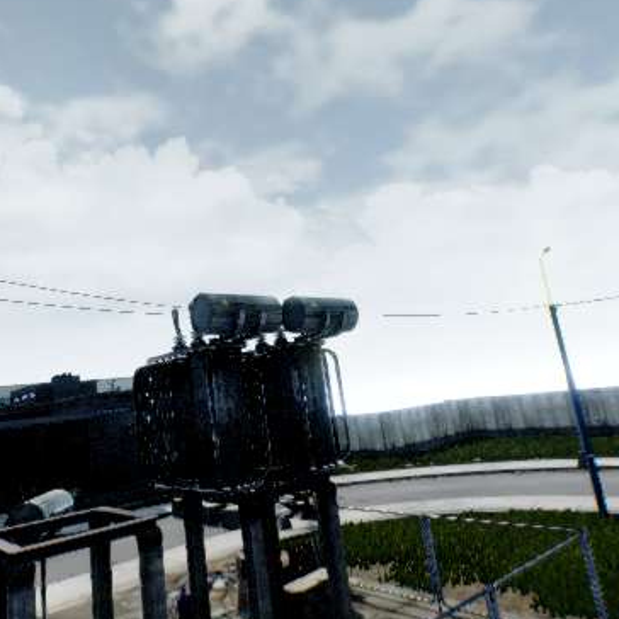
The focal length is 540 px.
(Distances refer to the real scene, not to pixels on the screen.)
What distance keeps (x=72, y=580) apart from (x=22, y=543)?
964 centimetres

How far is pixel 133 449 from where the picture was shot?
120 ft

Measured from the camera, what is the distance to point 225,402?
35.5 ft

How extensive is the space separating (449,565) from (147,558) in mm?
11149

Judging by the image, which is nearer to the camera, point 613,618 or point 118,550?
point 613,618

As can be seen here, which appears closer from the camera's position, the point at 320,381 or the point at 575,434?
the point at 320,381

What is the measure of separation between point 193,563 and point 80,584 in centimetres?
921

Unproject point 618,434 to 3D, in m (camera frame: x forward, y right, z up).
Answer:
(42.89, 21.46, -8.80)

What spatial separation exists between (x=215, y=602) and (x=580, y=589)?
366 inches

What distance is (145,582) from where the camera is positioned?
29.9ft

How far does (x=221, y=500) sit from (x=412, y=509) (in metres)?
16.2

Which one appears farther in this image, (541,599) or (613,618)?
(541,599)

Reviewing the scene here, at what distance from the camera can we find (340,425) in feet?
154

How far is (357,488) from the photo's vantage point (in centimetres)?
3306

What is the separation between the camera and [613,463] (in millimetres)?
32376

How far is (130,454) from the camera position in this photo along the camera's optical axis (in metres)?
36.2

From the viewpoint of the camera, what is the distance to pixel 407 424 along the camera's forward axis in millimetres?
46591

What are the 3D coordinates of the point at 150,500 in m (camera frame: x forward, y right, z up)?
(35.02, -10.58, -12.40)

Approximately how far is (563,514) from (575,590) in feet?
27.6

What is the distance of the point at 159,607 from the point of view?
358 inches

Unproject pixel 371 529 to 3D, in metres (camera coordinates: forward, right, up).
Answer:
(21.52, 2.09, -8.24)

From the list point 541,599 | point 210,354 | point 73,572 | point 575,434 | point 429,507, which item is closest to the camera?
point 210,354

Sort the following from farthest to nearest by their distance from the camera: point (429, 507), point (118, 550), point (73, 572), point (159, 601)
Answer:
point (429, 507) → point (118, 550) → point (73, 572) → point (159, 601)
